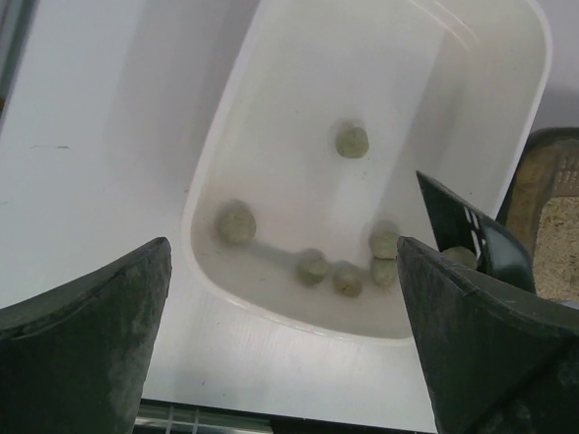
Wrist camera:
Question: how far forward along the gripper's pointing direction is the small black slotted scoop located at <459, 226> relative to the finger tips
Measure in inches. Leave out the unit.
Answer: 2.3

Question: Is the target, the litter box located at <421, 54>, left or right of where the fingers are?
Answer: right

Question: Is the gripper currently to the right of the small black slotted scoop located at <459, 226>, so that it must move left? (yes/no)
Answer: no

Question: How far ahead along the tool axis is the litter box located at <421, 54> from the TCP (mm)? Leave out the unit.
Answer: 298

